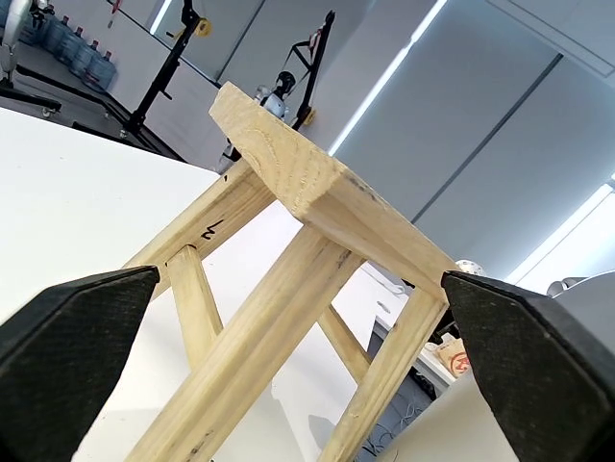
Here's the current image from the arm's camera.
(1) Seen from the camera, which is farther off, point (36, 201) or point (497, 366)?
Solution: Point (36, 201)
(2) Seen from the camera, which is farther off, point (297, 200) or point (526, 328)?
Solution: Point (297, 200)
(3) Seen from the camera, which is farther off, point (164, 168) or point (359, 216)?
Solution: Point (164, 168)
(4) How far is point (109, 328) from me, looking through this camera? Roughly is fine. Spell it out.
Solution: Eight centimetres
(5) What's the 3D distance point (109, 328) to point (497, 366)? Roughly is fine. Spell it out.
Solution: Ten centimetres
